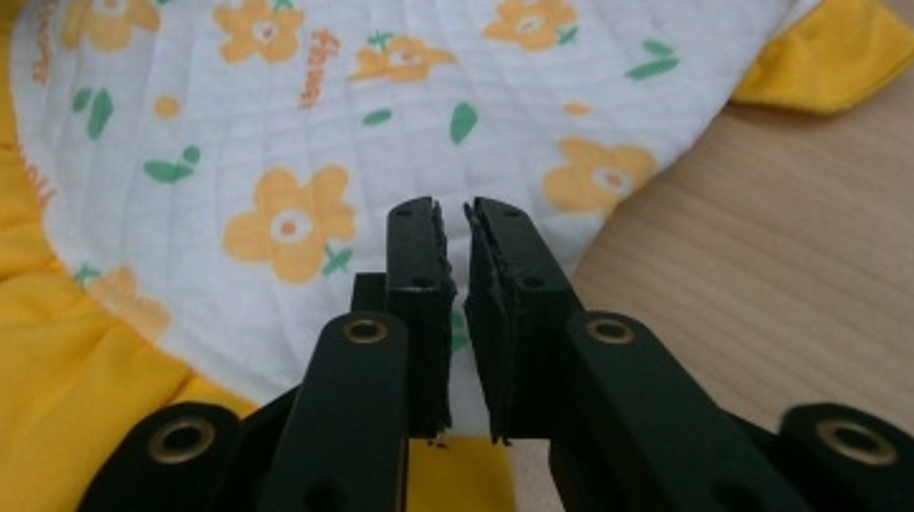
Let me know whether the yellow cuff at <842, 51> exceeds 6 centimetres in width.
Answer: No
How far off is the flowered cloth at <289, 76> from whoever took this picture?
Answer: 15.8 centimetres
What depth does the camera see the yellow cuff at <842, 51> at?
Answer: 15.7 centimetres
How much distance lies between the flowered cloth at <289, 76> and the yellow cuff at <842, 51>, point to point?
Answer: 16.0 centimetres
